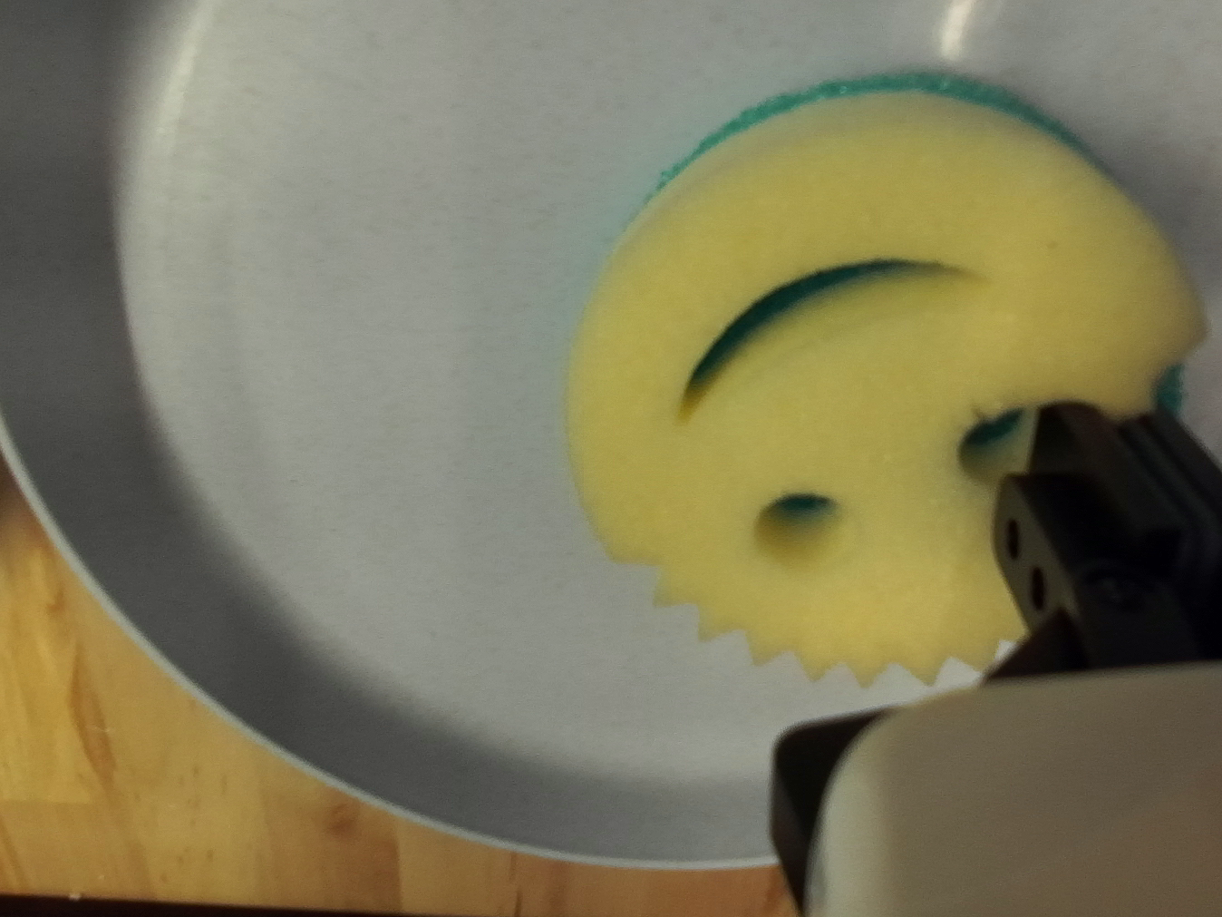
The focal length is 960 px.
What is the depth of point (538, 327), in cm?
18.6
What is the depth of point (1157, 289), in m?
0.14
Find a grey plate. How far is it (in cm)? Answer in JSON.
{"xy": [355, 417], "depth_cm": 19.5}
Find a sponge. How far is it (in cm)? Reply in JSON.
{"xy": [826, 388], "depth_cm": 14.6}
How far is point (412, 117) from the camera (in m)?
0.17
